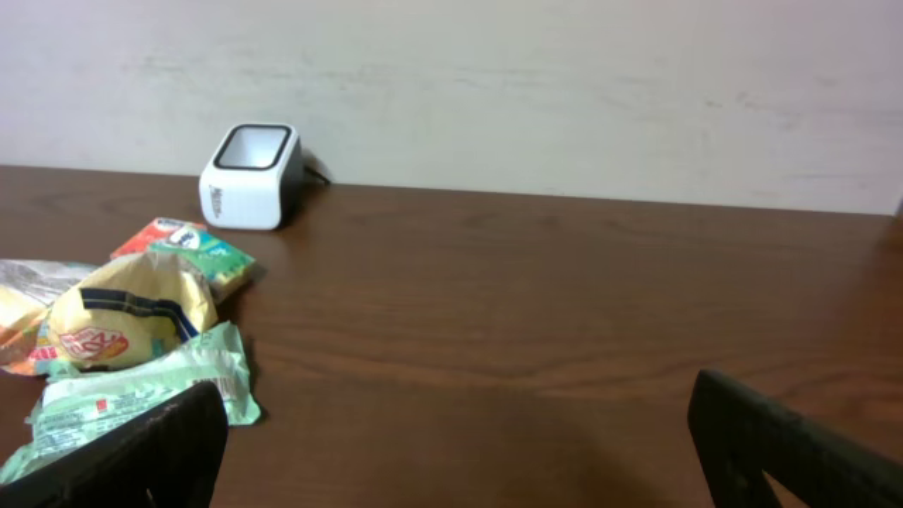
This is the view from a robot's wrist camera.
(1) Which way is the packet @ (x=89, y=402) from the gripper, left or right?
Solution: Left.
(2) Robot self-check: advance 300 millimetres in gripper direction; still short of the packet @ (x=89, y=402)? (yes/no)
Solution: No.
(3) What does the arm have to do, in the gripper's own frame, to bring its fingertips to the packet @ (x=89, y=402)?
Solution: Left 203 millimetres, down 113 millimetres, forward 125 millimetres.
